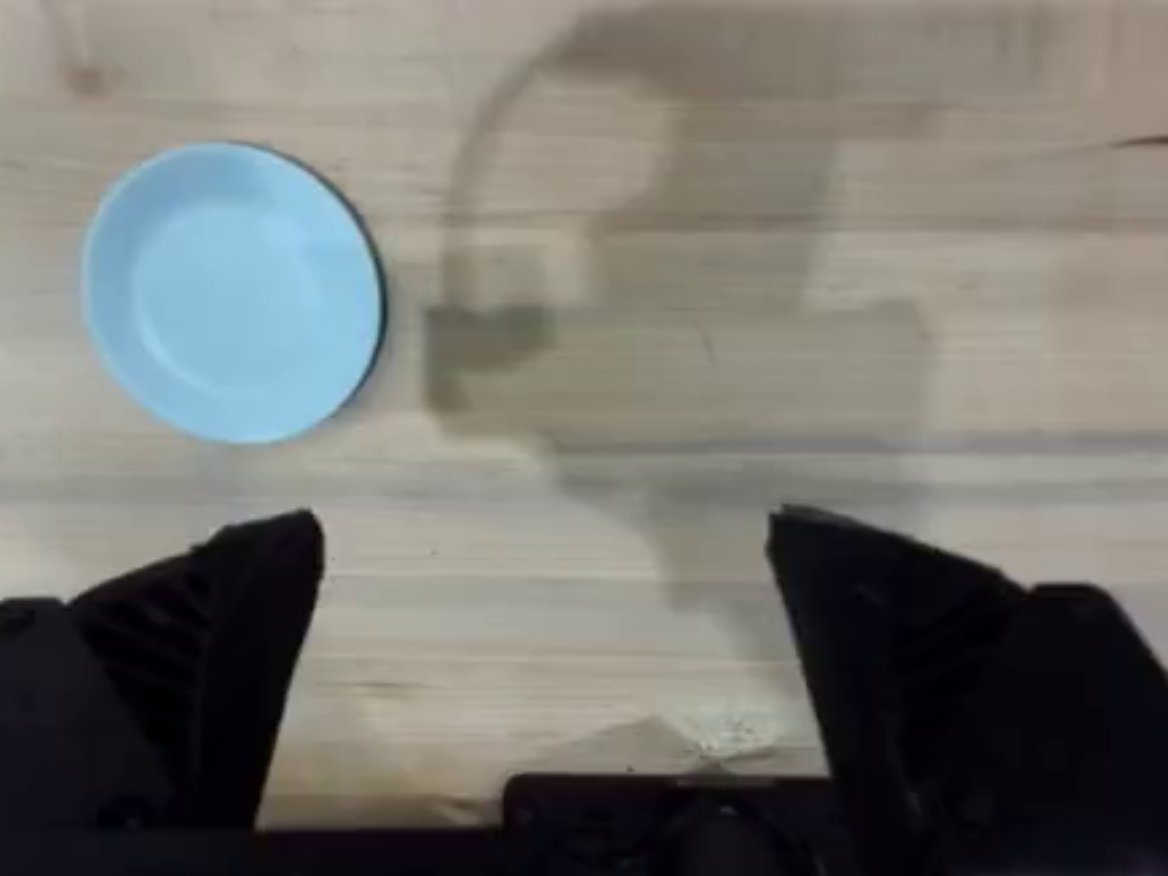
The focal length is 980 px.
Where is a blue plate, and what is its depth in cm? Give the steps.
Pixel: (231, 290)
Edge pixels: (81, 293), (384, 293)
Size in pixels = 384 - 81 = 303 px
Actual size ≈ 11.7 cm
Depth = focal length × actual size / size in pixels = 980 × 11.7 / 303 = 37.8 cm
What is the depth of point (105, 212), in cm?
36.7
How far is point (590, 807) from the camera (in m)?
0.440
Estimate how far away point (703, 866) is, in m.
0.410
